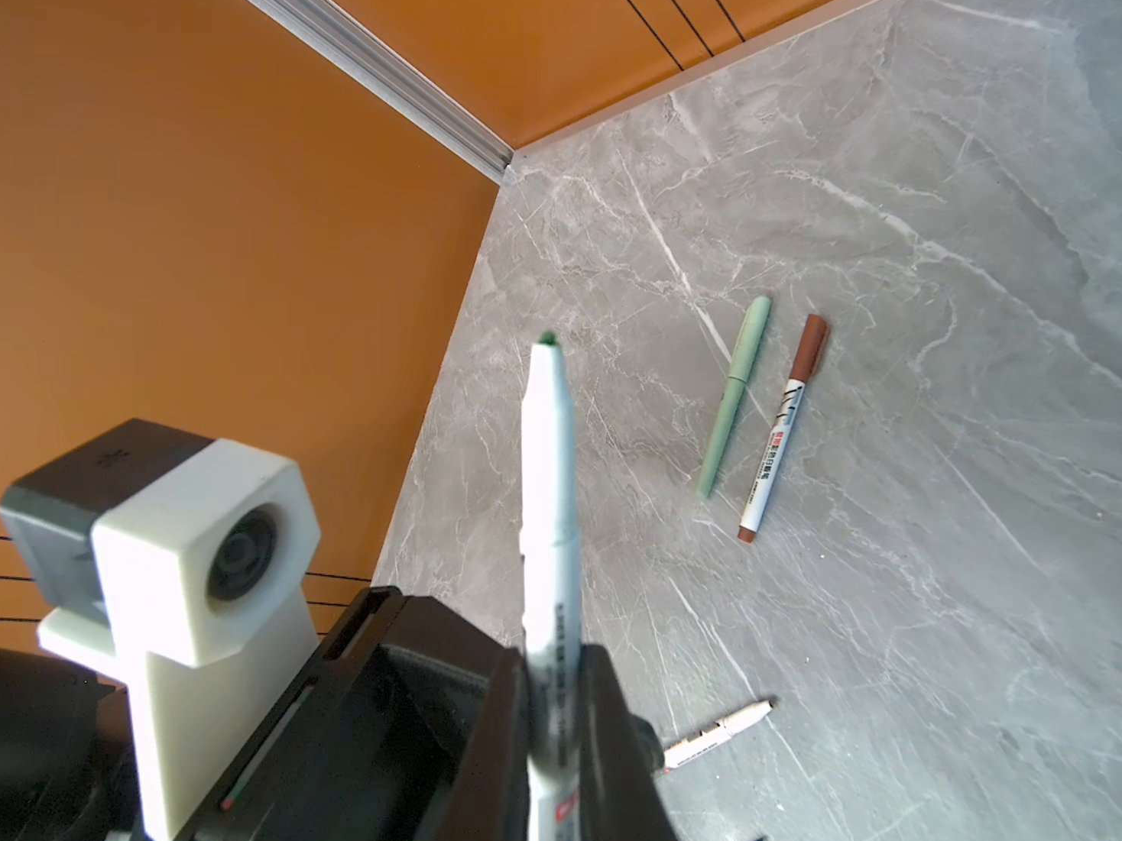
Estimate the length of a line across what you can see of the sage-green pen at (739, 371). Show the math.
Physical size ≈ 13.7 cm
Endpoints: (701, 496), (763, 295)
Size in pixels = √((763 - 701)² + (496 - 295)²) = 210 px
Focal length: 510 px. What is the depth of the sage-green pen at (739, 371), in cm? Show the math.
Distance = focal length × physical size / size in pixels = 510 × 13.7 / 210 = 33.3 cm
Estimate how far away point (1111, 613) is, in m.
0.207
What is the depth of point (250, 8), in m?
0.593
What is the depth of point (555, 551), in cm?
8.1
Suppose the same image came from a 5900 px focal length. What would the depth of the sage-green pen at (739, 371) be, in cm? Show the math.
Distance = focal length × physical size / size in pixels = 5900 × 13.7 / 210 = 384.9 cm
